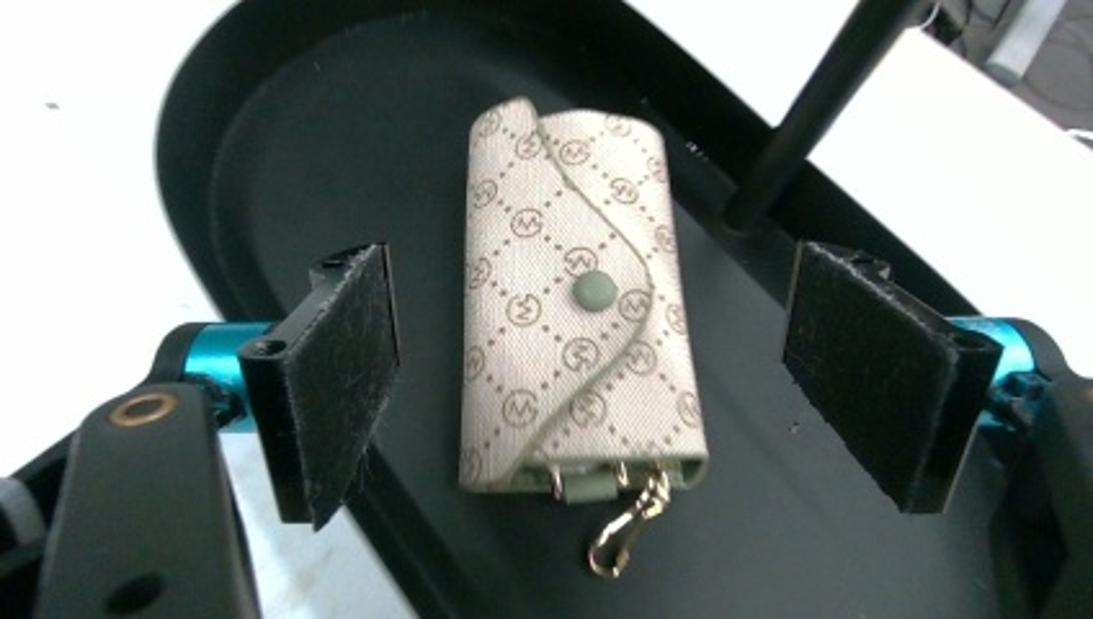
### Viewed in portrait after a clockwise quarter-turn, does the black tray at (x=331, y=94) lie toward the bottom or top?
Top.

### For a grab at the centre of this view, which way should the robot correct to get the black tray at (x=331, y=94), left or right?
Left.

